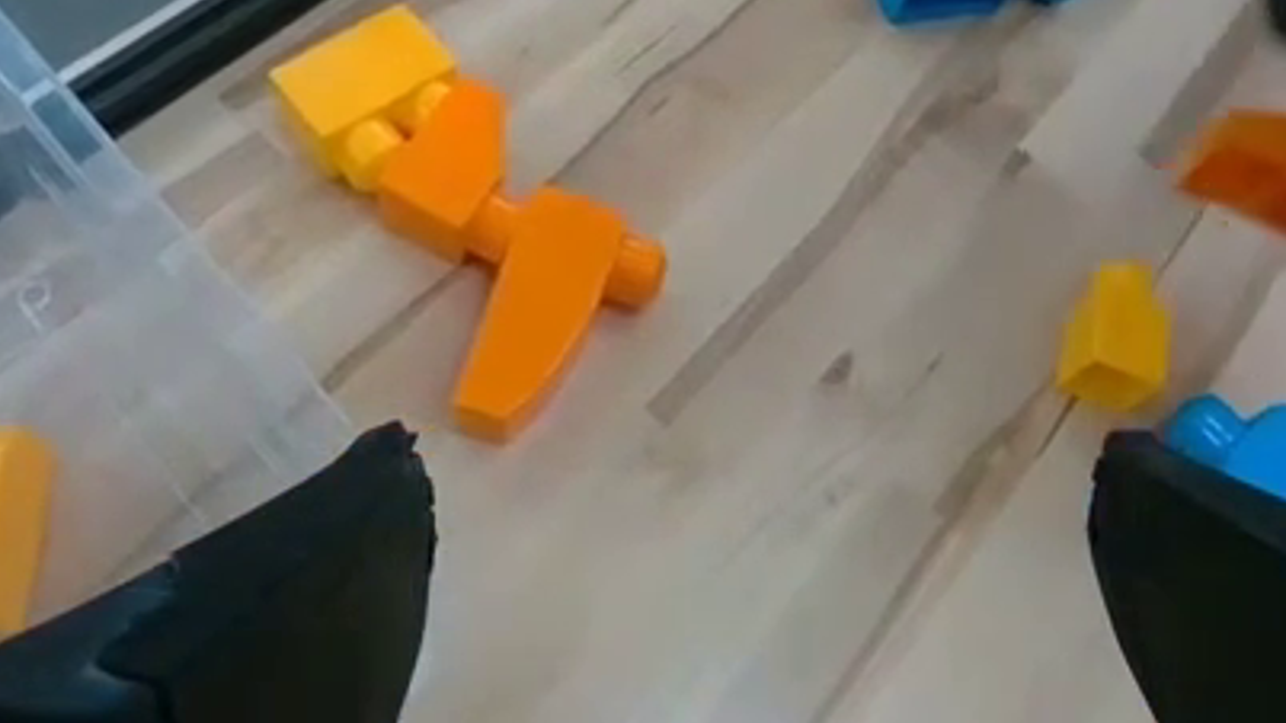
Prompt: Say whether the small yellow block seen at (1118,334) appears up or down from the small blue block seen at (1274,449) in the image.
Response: up

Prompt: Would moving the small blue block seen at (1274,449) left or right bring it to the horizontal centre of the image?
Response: left

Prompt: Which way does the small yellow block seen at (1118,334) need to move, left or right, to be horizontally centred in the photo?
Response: left

